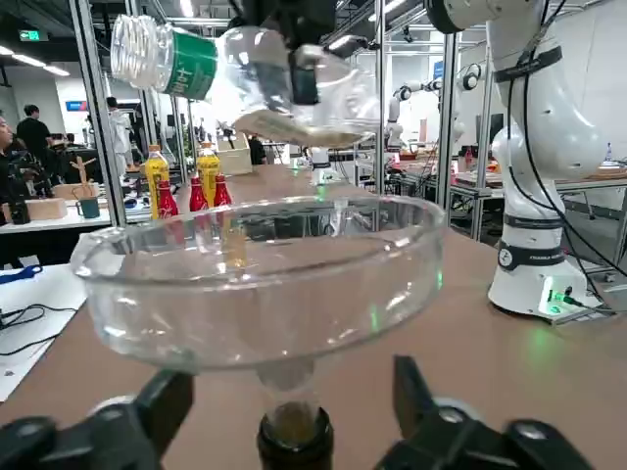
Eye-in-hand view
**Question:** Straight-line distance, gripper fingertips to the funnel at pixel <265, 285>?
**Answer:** That's about 7.9 centimeters.

